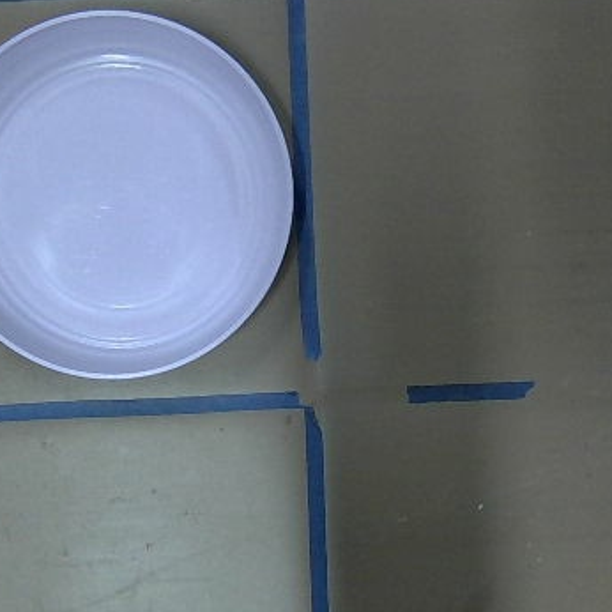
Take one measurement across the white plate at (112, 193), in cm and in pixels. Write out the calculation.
Physical span ≈ 20.1 cm
Edges: (111, 11), (111, 379)
Span in the image = 379 - 11 = 368 px
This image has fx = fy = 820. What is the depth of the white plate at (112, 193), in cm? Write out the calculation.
Depth = focal length × physical span / span in the image = 820 × 20.1 / 368 = 44.8 cm
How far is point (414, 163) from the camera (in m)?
0.47
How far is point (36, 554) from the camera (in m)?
0.49
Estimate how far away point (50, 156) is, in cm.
46.7
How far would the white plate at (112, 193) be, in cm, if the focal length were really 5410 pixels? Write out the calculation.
Depth = focal length × physical span / span in the image = 5410 × 20.1 / 368 = 295.5 cm
